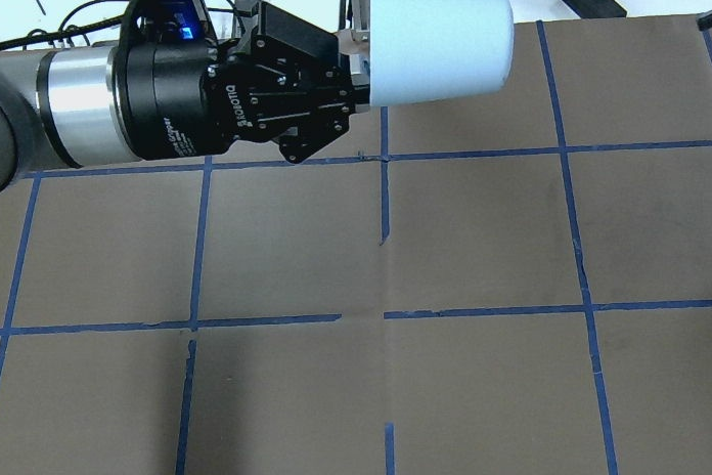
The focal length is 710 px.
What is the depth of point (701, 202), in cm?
93.0
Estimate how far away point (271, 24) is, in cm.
42.6
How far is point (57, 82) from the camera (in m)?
0.449
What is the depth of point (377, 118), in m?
1.012
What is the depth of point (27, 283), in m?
0.937
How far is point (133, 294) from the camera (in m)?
0.915
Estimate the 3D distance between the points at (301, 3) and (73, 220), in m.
0.556
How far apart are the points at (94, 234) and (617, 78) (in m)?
0.759
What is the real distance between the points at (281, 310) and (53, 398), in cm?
29.4
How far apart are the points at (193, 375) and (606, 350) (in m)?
0.495
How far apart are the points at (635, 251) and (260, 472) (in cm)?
53.7
